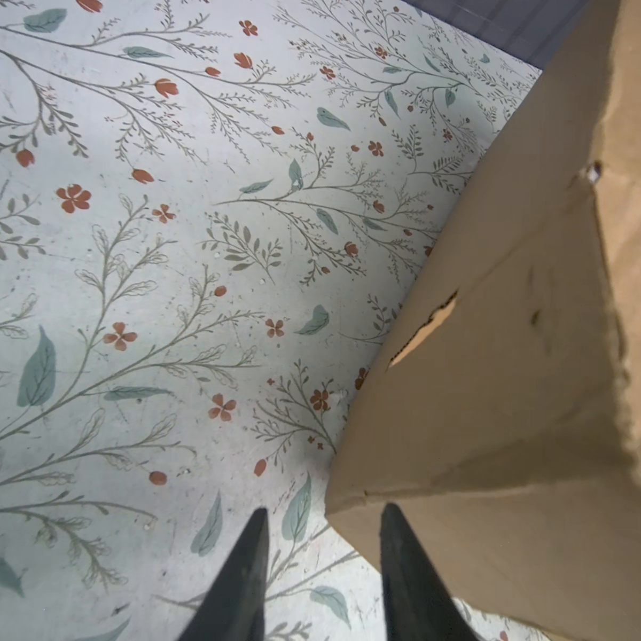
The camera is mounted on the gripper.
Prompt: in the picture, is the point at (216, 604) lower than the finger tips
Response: Yes.

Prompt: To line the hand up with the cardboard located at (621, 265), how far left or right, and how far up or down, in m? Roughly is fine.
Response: Correction is 0.06 meters to the right and 0.06 meters up.

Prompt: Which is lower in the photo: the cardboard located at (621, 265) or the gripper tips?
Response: In the photo, the gripper tips appear lower than the cardboard located at (621, 265).

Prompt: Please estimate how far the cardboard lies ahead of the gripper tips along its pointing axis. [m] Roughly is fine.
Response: 0.01 meters along the approach axis.

